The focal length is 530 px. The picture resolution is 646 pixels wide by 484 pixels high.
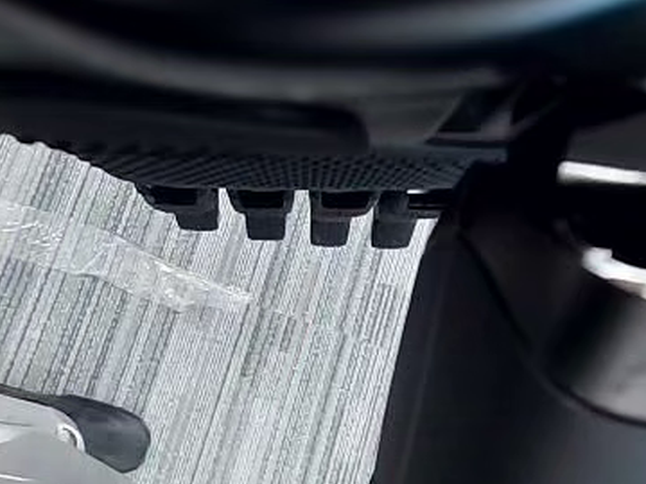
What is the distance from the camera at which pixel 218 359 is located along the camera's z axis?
59.5cm

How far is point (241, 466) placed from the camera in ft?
1.942

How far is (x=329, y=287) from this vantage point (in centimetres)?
64.1

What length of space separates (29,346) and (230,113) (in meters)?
0.579

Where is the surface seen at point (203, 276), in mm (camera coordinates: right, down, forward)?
(-136, 39, 598)

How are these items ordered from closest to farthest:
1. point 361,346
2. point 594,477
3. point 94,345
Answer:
1. point 594,477
2. point 94,345
3. point 361,346

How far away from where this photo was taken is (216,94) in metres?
0.057

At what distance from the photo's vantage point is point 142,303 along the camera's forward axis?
57.7 cm

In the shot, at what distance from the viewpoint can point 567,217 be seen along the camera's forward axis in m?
0.047

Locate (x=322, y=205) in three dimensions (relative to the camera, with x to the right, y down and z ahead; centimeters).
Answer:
(0.0, -0.9, 13.6)

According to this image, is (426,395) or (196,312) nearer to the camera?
(426,395)

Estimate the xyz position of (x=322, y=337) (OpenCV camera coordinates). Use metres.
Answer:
(-0.002, 0.114, 0.633)

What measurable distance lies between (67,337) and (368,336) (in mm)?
341

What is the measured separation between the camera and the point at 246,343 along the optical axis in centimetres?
60.6

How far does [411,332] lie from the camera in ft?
0.212

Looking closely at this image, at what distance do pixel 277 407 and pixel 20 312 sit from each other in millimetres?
295

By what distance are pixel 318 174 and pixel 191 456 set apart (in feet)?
1.891

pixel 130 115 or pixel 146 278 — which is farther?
pixel 146 278

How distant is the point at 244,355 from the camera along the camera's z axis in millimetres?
604

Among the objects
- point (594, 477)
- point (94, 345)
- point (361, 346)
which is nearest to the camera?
point (594, 477)

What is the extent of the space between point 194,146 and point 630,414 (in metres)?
0.054

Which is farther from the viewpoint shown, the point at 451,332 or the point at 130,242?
the point at 130,242
